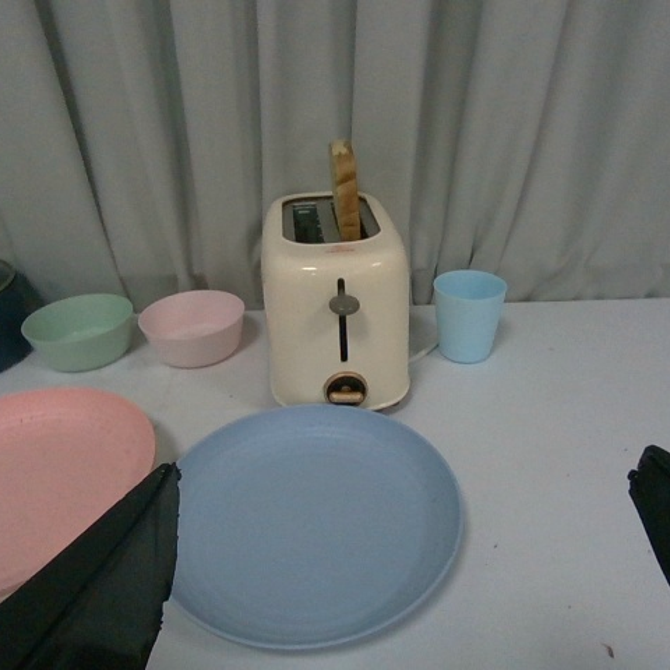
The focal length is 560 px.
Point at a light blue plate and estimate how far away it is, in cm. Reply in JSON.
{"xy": [320, 510], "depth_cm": 43.4}
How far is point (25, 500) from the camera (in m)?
0.451
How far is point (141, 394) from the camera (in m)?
0.587
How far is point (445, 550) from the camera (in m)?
0.382
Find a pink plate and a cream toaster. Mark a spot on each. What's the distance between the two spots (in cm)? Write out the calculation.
Pink plate: at (7, 478), depth ≈ 47.3 cm
Cream toaster: at (335, 296), depth ≈ 45.9 cm
Difference across the image ≈ 32.1 cm
Depth difference = 47.3 - 45.9 = 1.4 cm
Total distance = √(difference across the image² + depth difference²) = √(32.1² + 1.4²) = 32.1 cm
